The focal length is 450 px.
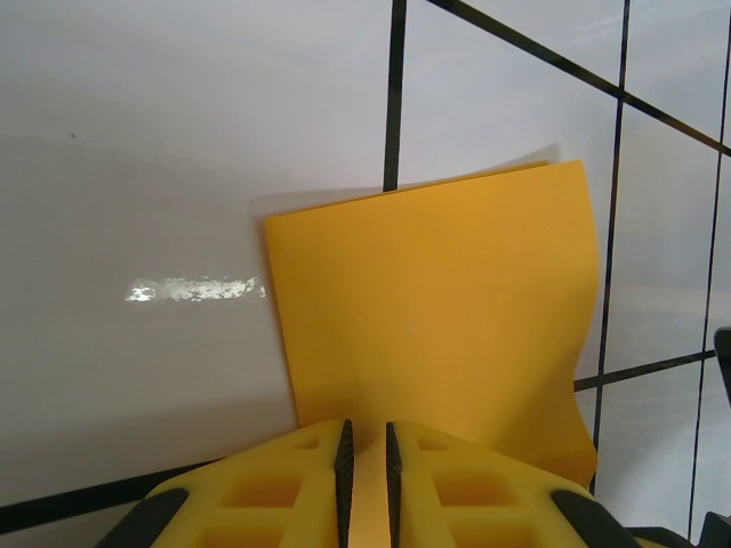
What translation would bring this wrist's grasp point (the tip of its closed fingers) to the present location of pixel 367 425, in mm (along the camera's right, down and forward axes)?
(-1, -2, 5)

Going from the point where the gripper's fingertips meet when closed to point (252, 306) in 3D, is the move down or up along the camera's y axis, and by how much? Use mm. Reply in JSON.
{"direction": "up", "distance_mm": 29}

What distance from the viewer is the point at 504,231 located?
121 mm

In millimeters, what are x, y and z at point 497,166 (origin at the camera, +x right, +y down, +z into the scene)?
(35, -29, 119)

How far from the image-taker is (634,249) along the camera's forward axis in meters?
0.168

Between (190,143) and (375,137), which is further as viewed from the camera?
(375,137)

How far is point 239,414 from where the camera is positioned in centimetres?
8.2

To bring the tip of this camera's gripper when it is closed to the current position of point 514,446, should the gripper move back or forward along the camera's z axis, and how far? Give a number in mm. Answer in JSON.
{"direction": "forward", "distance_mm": 37}

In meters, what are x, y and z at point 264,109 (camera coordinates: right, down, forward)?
(-0.018, -0.030, 0.081)

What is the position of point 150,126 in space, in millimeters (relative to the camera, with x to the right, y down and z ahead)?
(-34, -24, 71)

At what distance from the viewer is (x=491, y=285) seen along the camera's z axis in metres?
0.120

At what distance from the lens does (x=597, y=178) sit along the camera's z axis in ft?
0.491

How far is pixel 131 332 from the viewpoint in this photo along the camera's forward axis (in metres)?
0.071

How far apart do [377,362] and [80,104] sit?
0.232ft

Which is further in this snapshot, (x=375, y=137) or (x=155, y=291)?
(x=375, y=137)

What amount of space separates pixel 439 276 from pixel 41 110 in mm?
81

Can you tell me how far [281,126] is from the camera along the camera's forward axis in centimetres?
8.3

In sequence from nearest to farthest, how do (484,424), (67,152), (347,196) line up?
1. (67,152)
2. (347,196)
3. (484,424)

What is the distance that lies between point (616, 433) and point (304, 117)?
16.2cm

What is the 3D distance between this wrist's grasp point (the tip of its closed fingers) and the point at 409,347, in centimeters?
2.2

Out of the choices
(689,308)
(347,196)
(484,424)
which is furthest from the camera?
(689,308)

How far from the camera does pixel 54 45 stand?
63 mm

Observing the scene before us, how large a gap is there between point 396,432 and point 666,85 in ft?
0.586

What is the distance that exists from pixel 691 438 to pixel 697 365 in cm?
3.6

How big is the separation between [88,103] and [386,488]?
0.094 meters

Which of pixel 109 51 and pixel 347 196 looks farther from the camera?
pixel 347 196

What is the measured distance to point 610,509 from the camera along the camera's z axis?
17.0cm
